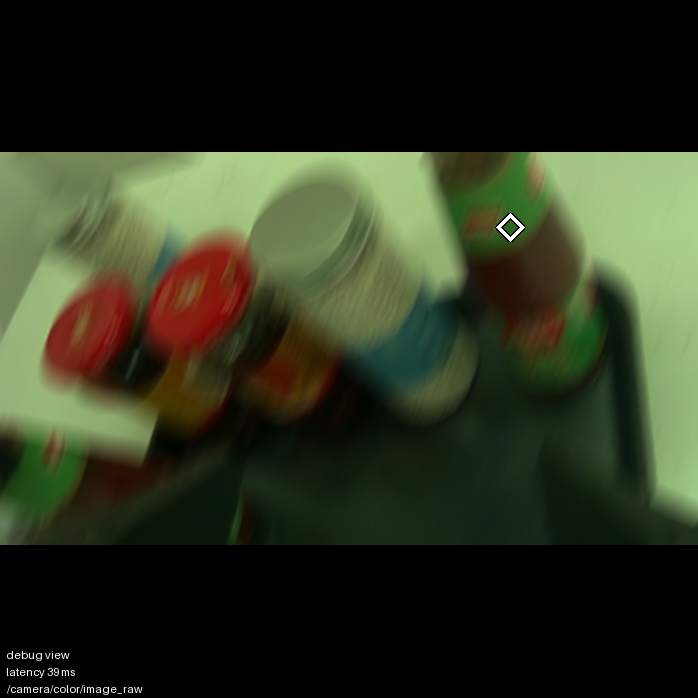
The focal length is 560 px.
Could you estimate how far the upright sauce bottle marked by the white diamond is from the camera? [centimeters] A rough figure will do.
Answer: around 20 cm
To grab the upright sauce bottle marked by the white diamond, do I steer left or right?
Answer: right
